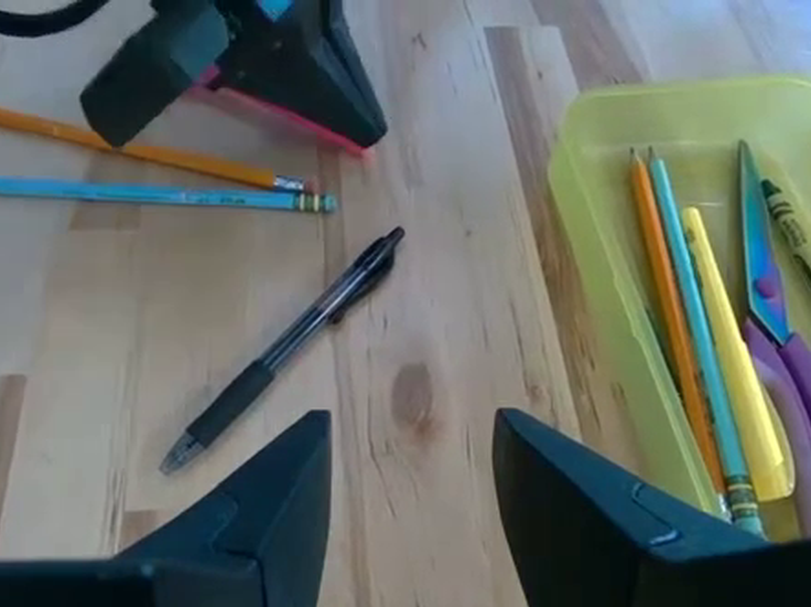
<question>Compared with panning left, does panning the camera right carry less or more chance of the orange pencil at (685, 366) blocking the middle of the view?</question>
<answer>more</answer>
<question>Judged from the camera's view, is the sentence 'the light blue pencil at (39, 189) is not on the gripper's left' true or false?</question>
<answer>false</answer>
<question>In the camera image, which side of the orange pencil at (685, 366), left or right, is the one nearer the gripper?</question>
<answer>left</answer>
